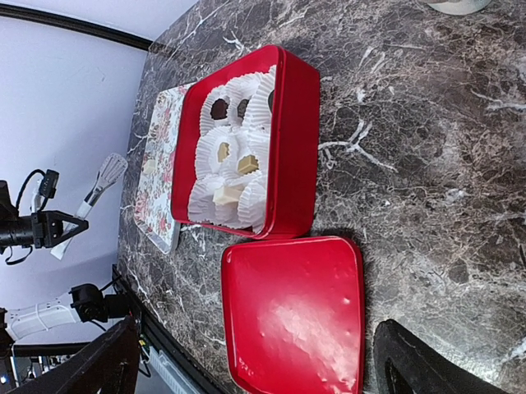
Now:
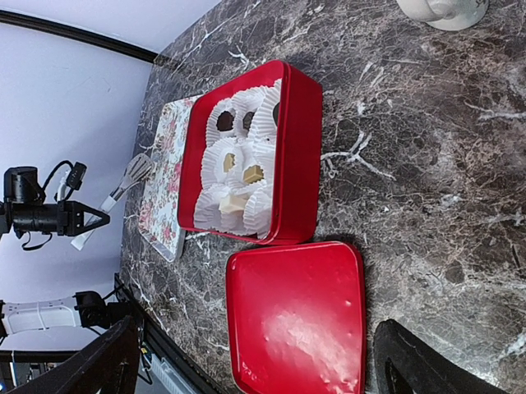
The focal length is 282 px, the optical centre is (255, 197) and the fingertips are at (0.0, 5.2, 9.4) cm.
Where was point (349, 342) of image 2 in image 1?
[347, 341]
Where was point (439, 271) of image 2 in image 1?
[442, 269]
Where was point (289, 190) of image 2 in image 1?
[285, 182]
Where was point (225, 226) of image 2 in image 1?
[220, 219]
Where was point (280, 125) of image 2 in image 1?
[275, 113]
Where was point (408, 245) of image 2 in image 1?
[410, 242]
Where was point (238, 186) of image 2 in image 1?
[233, 177]
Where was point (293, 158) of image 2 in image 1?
[289, 148]
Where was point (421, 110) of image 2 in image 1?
[425, 98]
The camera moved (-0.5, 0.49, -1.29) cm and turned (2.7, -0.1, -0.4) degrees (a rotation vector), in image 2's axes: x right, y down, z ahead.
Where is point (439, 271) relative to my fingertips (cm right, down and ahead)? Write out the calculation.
In image 1: (442, 269)
Lens distortion: noticeable, but triangulation still works here
Without the rotation = (442, 269) rotated by (-2.7, 0.1, 0.4) degrees = (445, 285)
Parallax in y = 285 - 271 = 14 px
Pixels from centre = 285 - 197 = 88 px
Depth = (focal length · move down - pixels from centre · move ahead) / parallax = (282 · 0.49 - 88 · (-1.29)) / 14 = (138.18 - (-113.52)) / 14 = 251.7 / 14 = 18.0 cm
Right of the camera ≈ 14.2 cm
Down from the camera ≈ 5.7 cm
From the fingertips = (right, down, depth) - fingertips = (14.2, 5.7, 18.0) - (0.0, 5.2, 9.4) = (14.2, 0.5, 8.6) cm
Between the fingers? no
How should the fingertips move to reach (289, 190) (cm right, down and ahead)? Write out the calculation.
In image 1: (285, 182)
Lens distortion: small
Without the rotation = (285, 182) rotated by (-2.7, 0.1, 0.4) degrees = (286, 196)
Parallax in y = 196 - 190 = 6 px, too small to triangulate
Estimated depth ≈ 24.6 cm
Right of the camera = (x - centre x) · depth / focal length = (289 - 255) · 24.6 / 282 = 3.0 cm
Down from the camera = (y - centre y) · depth / focal length = (190 - 197) · 24.6 / 282 = -0.6 cm
From the fingertips = (right, down, depth) - fingertips = (3.0, -0.6, 24.6) - (0.0, 5.2, 9.4) = (3.0, -5.8, 15.2) cm
Between the fingers? no
